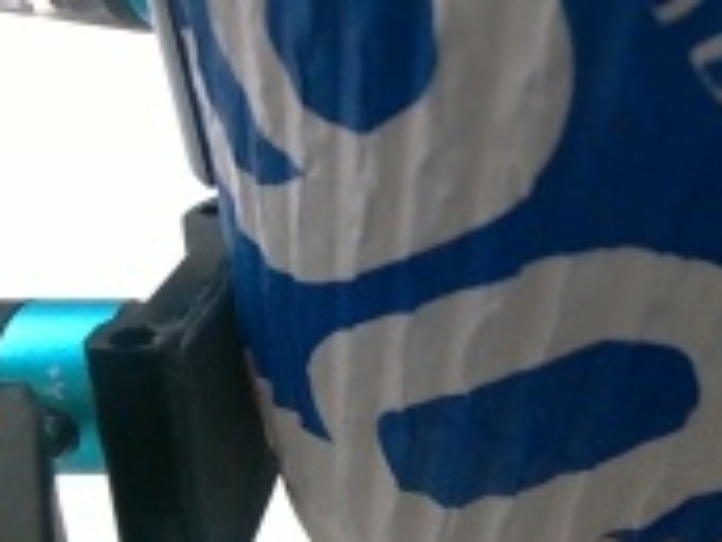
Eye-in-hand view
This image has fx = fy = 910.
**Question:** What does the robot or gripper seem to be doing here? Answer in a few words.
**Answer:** Gripping or touching an object

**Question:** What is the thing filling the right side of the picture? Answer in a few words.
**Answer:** A rounded object with large lettering

**Question:** Quick one: depth of the spot at [14, 182]?
**Answer:** 40.3 cm.

**Question:** Report the depth value at the spot at [23, 216].
**Answer:** 38.0 cm.

**Question:** what depth is the close-up cup near [619, 191] at
**Answer:** 5.0 cm.

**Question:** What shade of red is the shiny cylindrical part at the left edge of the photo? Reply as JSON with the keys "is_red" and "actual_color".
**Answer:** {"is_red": false, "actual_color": "teal"}

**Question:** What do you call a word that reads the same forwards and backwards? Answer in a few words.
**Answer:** A palindrome

